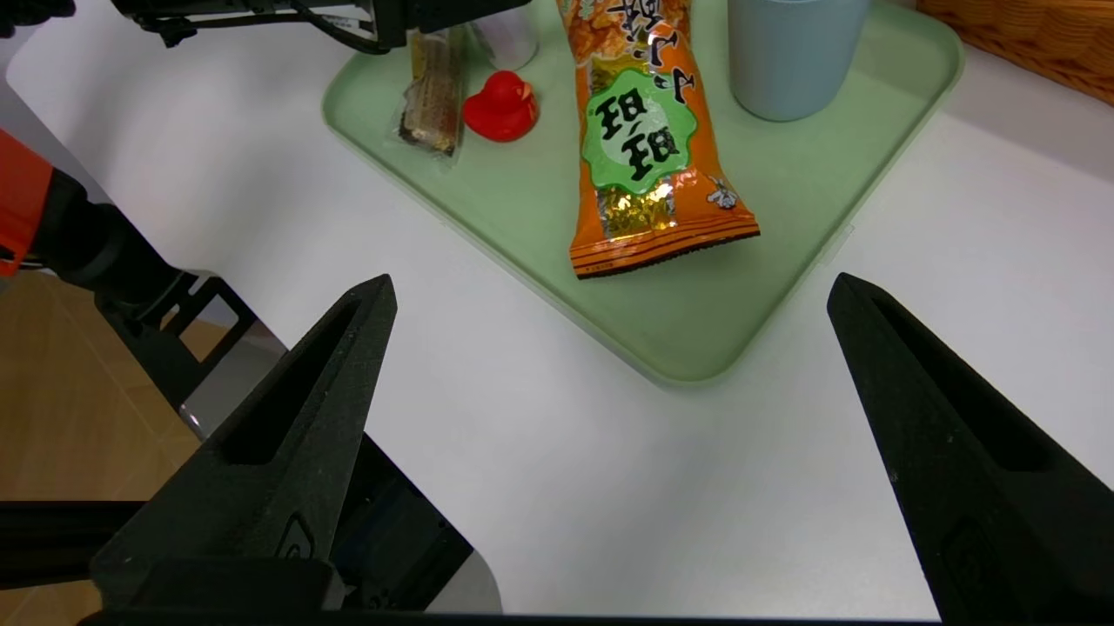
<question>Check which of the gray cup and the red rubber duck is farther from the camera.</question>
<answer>Probably the red rubber duck.</answer>
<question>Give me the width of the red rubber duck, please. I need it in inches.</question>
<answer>Looks like 1.8in.</answer>
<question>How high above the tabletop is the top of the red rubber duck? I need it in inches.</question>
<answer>It reaches 1.7in.</answer>
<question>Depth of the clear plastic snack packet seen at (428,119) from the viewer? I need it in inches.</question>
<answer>15.1in.</answer>
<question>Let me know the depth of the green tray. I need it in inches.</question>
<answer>13.0in or so.</answer>
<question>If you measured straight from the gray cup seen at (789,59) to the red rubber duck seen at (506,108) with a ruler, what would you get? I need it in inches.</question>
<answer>It comes to 6.9in.</answer>
